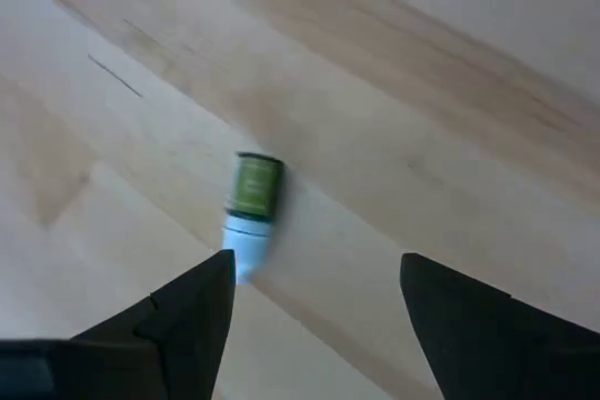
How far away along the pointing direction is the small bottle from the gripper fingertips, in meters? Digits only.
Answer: 0.024
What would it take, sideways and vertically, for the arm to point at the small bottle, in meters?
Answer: 0.022 left; 0.013 up
